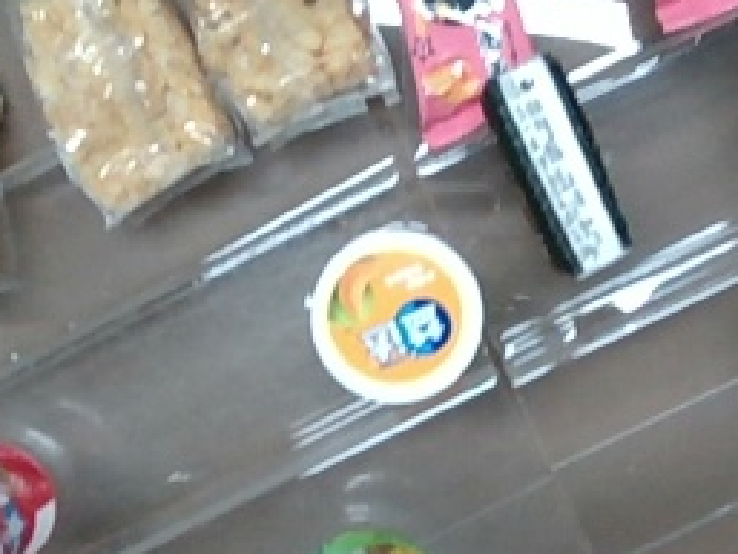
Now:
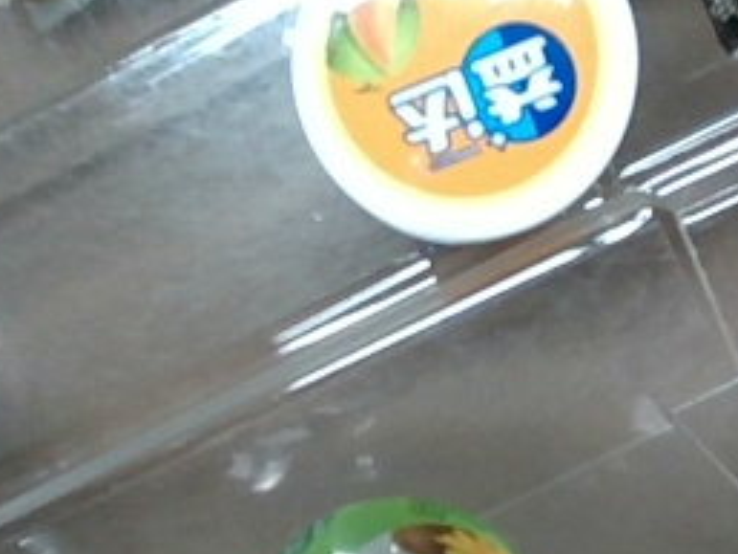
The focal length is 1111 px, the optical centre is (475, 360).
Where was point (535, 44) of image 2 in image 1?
[430, 308]
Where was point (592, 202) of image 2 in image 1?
[465, 377]
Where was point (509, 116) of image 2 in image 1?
[418, 343]
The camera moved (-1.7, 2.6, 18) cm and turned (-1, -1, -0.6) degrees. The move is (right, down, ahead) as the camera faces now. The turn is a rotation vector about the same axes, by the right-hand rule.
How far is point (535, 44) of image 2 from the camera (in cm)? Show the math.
In image 1: (430, 308)
Lens distortion: small
Without the rotation = (430, 308) rotated by (1, 1, 0.6) degrees = (450, 288)
Shift in y = 288 - 44 = 244 px
Pixels from centre = 288 - 360 = -72 px
Depth = (focal length * move down - pixels from centre * move ahead) / shift = (1111 * 2.6 - (-72) * 18) / 244 = (2888.6 - (-1296)) / 244 = 4184.6 / 244 = 17.2 cm
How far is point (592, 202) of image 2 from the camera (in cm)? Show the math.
In image 1: (465, 377)
Lens distortion: small
Without the rotation = (465, 377) rotated by (1, 1, 0.6) degrees = (484, 358)
Shift in y = 358 - 202 = 156 px
Pixels from centre = 358 - 360 = -2 px
Depth = (focal length * move down - pixels from centre * move ahead) / shift = (1111 * 2.6 - (-2) * 18) / 156 = (2888.6 - (-36)) / 156 = 2924.6 / 156 = 18.7 cm
